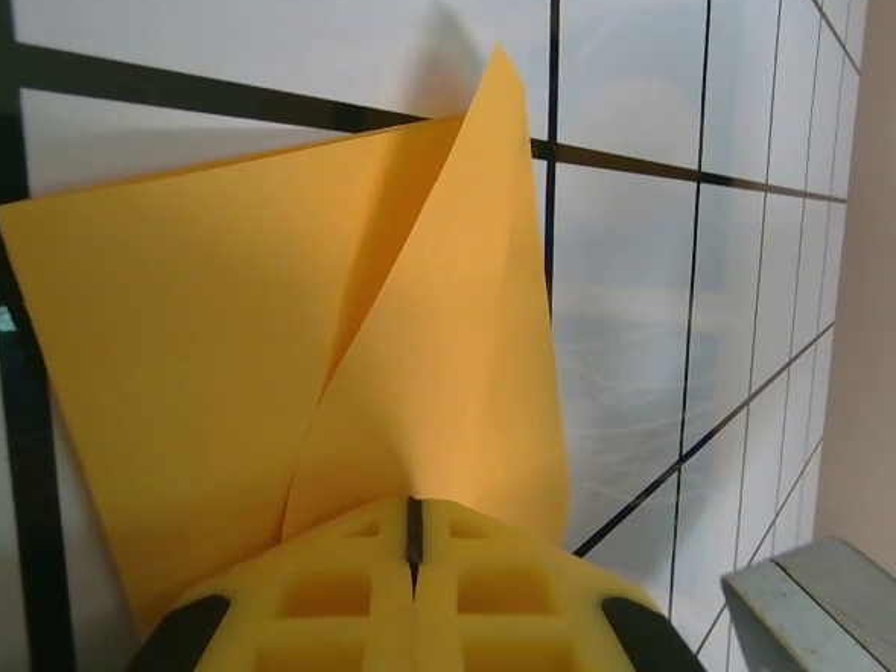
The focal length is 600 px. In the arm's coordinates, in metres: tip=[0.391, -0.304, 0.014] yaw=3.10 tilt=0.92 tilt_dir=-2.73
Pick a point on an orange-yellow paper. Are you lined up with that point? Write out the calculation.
Orange-yellow paper: pixel (295, 336)
Going straight down, the gripper lands at: (386, 518)
Error right in the image ≈ -0.018 m
Error up in the image ≈ 0.032 m
Image right, in the arm's axes = (cos(yaw), sin(yaw)) = (cos(3.10), sin(3.10)) = (-0.999, 0.042)
Image up, in the arm's axes = (-sin(yaw), cos(yaw)) = (-0.042, -0.999)
Move = error right × image right + error up × image up = -0.018 × (-0.999, 0.042) + 0.032 × (-0.042, -0.999) = (0.017, -0.033) m
Goal = tip + move = (0.391, -0.304) + (0.017, -0.033) = (0.408, -0.337) m
Distance to move = √(0.017² + (-0.033)²) = 0.037 m
Lined up (within 0.02 m)? 0.037 ≥ 0.02, so no
